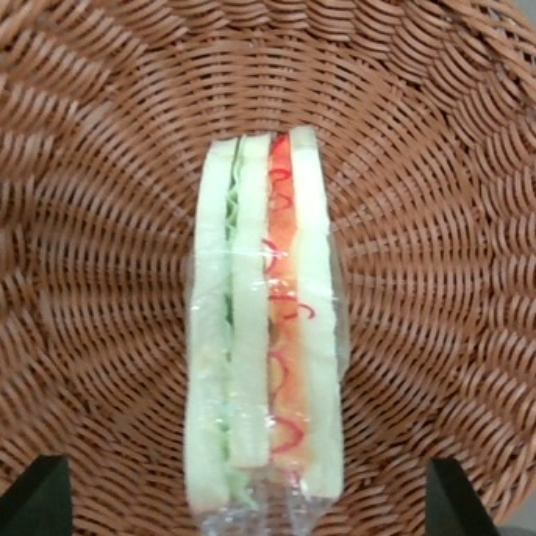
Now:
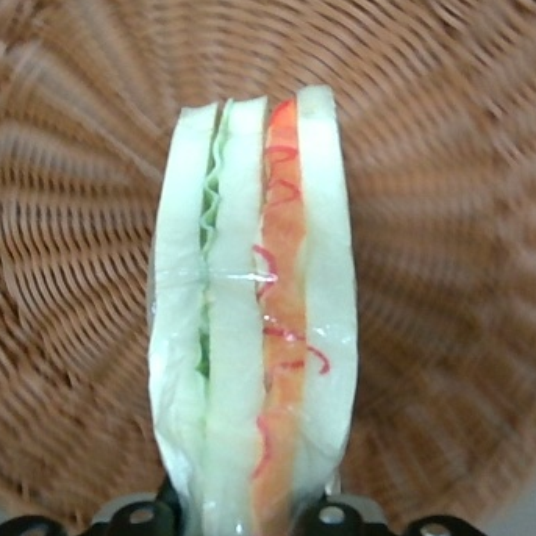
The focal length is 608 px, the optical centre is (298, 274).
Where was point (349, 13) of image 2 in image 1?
[385, 122]
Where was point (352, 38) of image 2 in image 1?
[385, 142]
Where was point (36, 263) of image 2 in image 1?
[74, 298]
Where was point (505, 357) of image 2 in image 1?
[484, 415]
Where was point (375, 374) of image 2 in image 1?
[370, 421]
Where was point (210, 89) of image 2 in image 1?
hidden
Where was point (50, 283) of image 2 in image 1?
[86, 318]
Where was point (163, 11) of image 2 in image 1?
[227, 96]
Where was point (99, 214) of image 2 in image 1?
[142, 262]
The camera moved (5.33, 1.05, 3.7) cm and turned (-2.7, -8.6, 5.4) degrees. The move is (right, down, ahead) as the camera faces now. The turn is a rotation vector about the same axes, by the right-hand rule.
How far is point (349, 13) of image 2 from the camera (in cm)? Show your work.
Match in image 1: (385, 122)
Lens distortion: small
Corrected for the turn = (385, 122) rotated by (2.7, 8.6, -5.4) degrees = (466, 73)
Shift in x = 466 − 349 = 117 px
Pixels from centre = 466 − 298 = 168 px
Depth = (focal length × move right − pixels from centre × move ahead) ÷ shift = (608 × 5.33 − 168 × 3.7) ÷ 117 = (3240.64 − 621.6) ÷ 117 = 2619.04 ÷ 117 = 22.4 cm
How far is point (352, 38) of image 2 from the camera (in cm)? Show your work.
Match in image 1: (385, 142)
Lens distortion: small
Corrected for the turn = (385, 142) rotated by (2.7, 8.6, -5.4) degrees = (467, 94)
Shift in x = 467 − 352 = 115 px
Pixels from centre = 467 − 298 = 169 px
Depth = (focal length × move right − pixels from centre × move ahead) ÷ shift = (608 × 5.33 − 169 × 3.7) ÷ 115 = (3240.64 − 625.3) ÷ 115 = 2615.34 ÷ 115 = 22.7 cm
